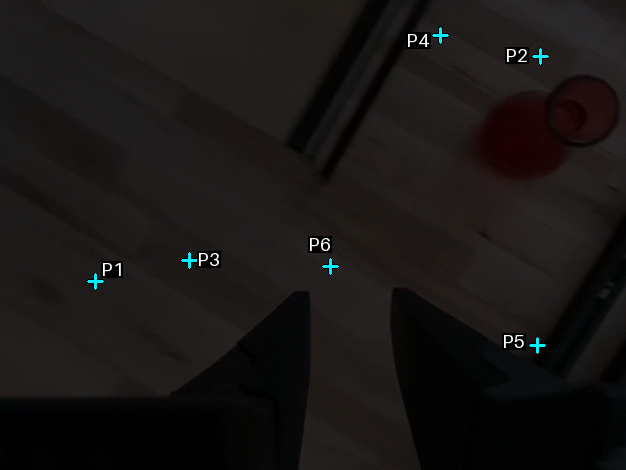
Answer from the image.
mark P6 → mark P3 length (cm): 13
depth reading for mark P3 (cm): 38
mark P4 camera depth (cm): 36
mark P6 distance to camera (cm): 37
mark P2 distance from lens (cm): 35
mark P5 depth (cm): 36
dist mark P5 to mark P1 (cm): 39
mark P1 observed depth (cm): 38
